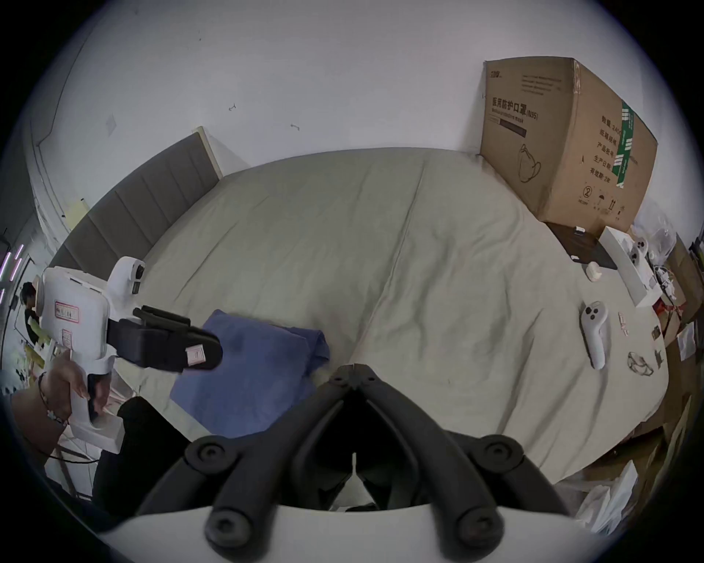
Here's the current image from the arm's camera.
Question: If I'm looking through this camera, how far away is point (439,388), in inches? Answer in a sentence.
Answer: Along the camera's viewing axis, point (439,388) is 9.0 in out.

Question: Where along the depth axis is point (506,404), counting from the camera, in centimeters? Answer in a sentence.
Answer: In this image, the depth of point (506,404) is roughly 19.3 cm.

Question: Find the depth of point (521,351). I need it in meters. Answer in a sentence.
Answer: Point (521,351) is at a depth of 0.232 m.

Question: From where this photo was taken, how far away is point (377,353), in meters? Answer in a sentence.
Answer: The range from the camera to point (377,353) is 0.273 m.

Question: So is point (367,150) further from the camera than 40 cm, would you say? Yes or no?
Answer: Yes.

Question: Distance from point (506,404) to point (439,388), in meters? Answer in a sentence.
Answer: The real-world distance between point (439,388) and point (506,404) is approximately 0.101 m.

